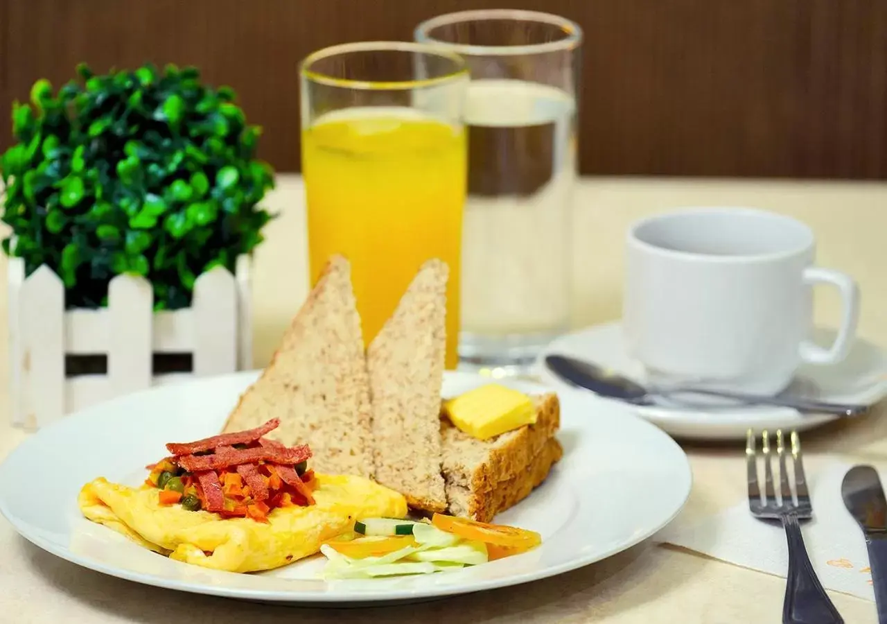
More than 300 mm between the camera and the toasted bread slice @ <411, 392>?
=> yes
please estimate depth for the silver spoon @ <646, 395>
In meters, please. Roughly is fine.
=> I'd estimate 0.80 m.
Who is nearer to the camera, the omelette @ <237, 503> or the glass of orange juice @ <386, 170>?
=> Closer: the omelette
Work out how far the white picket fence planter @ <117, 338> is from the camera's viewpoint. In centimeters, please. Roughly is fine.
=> The white picket fence planter @ <117, 338> sits about 81 cm away.
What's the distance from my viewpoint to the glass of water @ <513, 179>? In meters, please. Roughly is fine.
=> 0.87 m.
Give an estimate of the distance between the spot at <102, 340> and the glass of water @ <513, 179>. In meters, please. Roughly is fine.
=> Roughly 0.19 m in a straight line.
